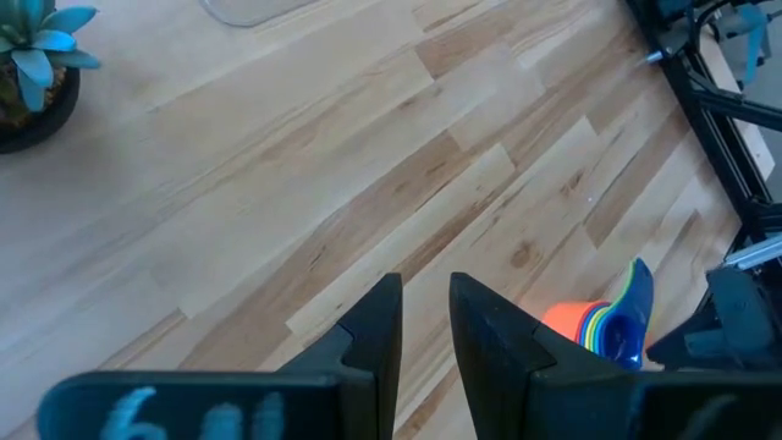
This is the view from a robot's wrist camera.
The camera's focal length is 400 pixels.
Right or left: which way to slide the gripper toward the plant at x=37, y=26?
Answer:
left
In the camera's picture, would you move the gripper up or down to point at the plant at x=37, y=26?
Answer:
up
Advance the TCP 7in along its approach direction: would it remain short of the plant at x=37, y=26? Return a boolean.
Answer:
false
